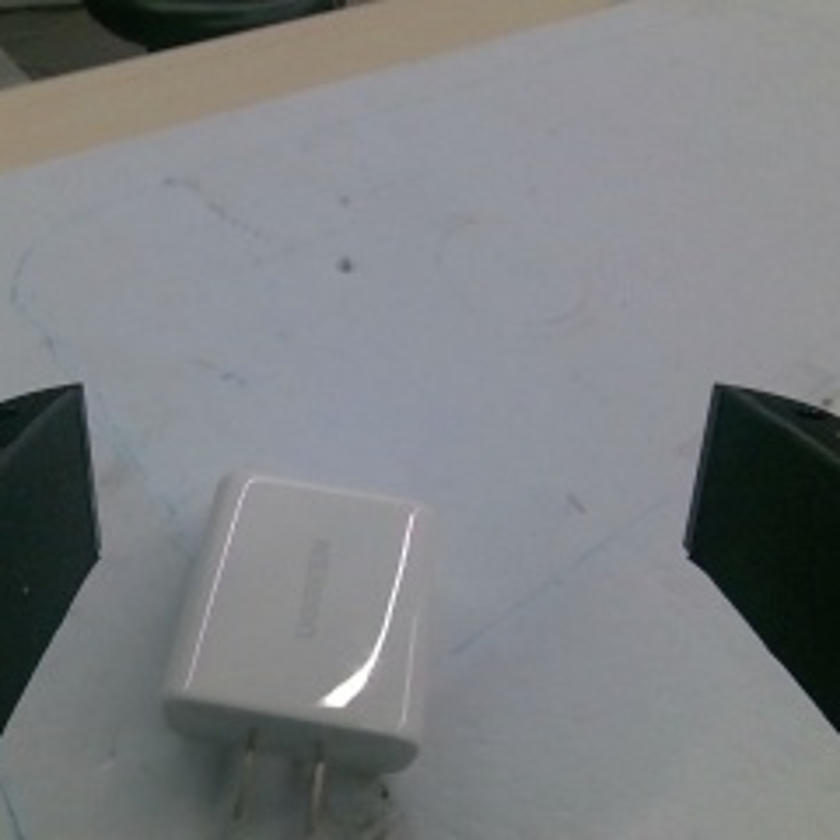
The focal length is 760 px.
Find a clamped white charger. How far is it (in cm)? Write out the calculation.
Pixel: (295, 656)
Edge pixels: (181, 634), (423, 676)
Size in the image = sqrt((423 - 181)^2 + (676 - 634)^2) = 246 px
Real size ≈ 4.3 cm
Distance = focal length * real size / size in the image = 760 * 4.3 / 246 = 13.3 cm
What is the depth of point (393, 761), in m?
0.133
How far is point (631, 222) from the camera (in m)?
0.270
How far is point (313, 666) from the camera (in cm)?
13.2
